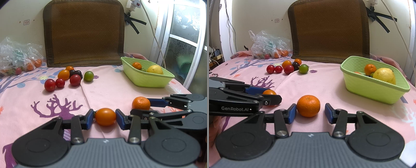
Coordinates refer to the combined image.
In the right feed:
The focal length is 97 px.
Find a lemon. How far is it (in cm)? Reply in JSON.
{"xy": [384, 76], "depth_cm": 16.0}
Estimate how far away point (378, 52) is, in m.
0.365
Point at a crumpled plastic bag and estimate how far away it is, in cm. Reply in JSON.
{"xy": [268, 46], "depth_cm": 45.2}
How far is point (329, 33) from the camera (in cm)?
39.2
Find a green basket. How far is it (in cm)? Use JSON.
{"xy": [371, 89], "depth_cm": 16.2}
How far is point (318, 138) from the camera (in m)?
0.051
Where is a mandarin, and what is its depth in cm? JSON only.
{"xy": [308, 105], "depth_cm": 13.8}
